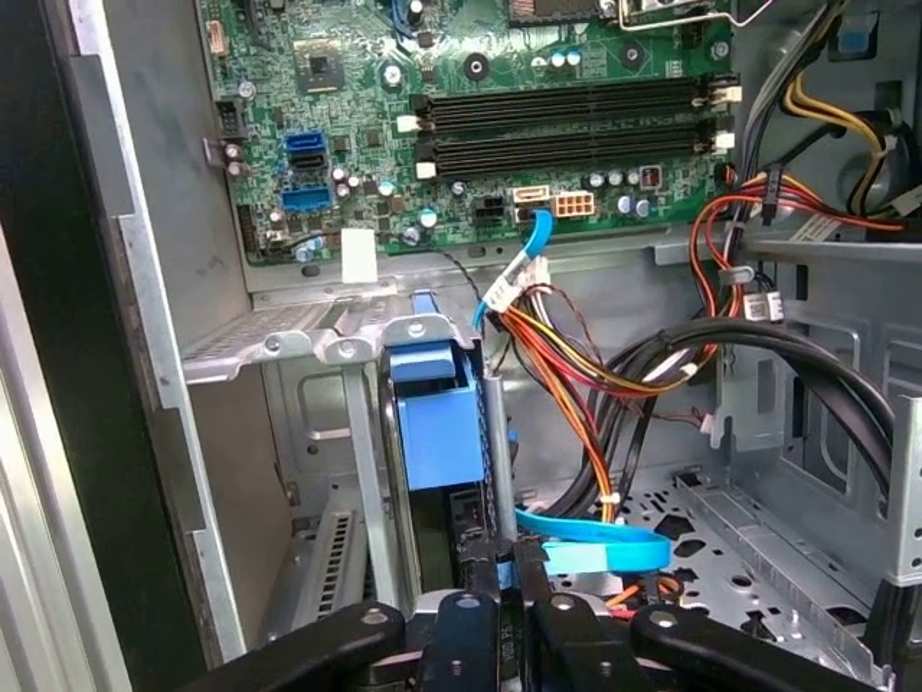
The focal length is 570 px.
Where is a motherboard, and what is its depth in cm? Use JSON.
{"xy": [418, 121], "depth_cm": 26.0}
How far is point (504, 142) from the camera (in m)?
0.273
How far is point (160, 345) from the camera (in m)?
0.133
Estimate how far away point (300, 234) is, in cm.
27.5
